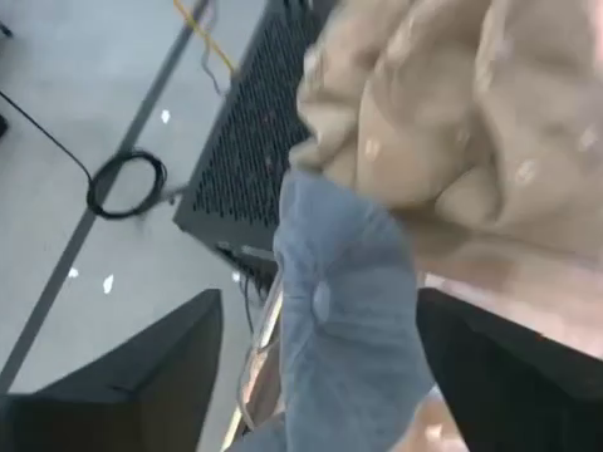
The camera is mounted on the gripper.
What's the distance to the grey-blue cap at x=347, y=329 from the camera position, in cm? Estimated at 16.1 centimeters.
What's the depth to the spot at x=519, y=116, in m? It's about 0.213 meters away.
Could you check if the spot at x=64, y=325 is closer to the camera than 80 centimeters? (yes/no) No.
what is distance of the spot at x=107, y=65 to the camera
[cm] About 188.5 centimeters.
